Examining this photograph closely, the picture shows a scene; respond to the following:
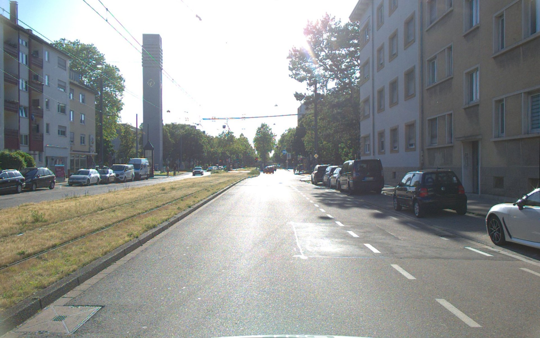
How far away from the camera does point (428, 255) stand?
27.7 feet

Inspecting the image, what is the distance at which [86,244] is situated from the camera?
8.19 metres

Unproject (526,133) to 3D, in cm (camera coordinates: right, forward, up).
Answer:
(892, 1605, 110)

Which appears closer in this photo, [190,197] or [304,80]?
[190,197]

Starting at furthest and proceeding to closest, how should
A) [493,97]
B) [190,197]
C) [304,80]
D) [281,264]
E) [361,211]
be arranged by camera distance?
[304,80]
[190,197]
[493,97]
[361,211]
[281,264]

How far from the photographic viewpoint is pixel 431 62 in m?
25.4

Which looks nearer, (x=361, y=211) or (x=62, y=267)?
(x=62, y=267)

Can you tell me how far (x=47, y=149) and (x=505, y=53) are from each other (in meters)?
51.1

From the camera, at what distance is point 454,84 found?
21932mm

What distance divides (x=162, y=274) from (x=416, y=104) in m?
23.6

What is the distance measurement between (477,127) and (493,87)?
79.2 inches

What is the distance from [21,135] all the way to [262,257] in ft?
160

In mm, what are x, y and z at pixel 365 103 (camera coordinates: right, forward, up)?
(8317, 41307, 5417)

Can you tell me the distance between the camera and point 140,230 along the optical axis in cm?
999

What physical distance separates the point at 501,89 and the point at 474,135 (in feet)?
7.39

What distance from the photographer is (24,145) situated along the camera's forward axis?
4936 cm

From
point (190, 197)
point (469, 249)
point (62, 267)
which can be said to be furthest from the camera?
point (190, 197)

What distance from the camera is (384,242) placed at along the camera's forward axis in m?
9.94

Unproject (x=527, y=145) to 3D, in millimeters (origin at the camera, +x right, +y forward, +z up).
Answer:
(8835, 15877, 680)

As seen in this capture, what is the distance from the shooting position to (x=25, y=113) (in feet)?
164

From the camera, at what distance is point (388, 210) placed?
17535mm

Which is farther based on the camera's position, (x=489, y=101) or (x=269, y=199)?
(x=269, y=199)

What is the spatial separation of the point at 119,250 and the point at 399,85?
26241 millimetres
